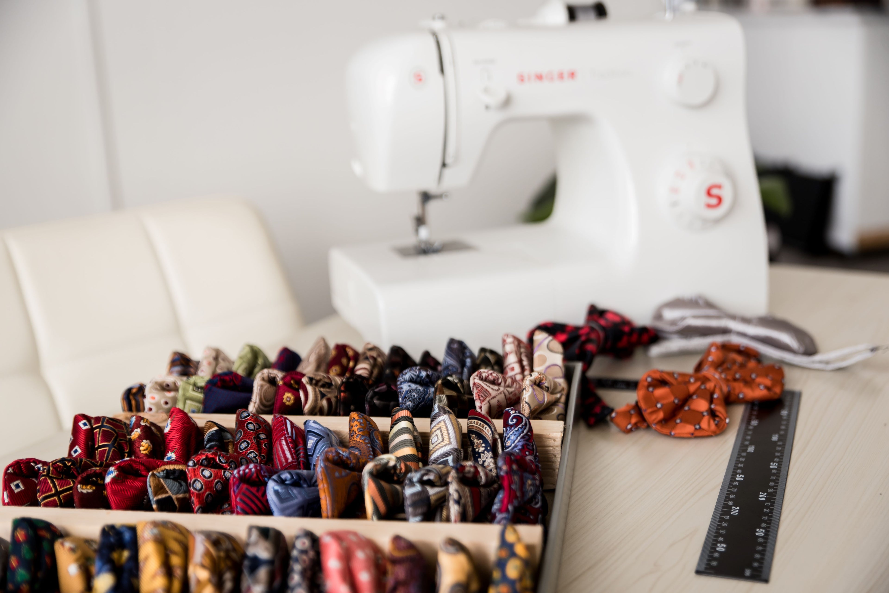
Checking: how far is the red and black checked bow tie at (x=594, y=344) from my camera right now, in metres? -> 0.83 meters
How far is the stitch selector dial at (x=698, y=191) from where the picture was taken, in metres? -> 0.90 meters
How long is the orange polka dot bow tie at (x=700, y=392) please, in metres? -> 0.12 meters
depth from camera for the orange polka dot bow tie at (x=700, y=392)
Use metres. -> 0.76 meters
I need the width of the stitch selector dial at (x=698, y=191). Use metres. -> 0.06 meters
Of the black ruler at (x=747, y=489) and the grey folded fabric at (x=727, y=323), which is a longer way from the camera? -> the grey folded fabric
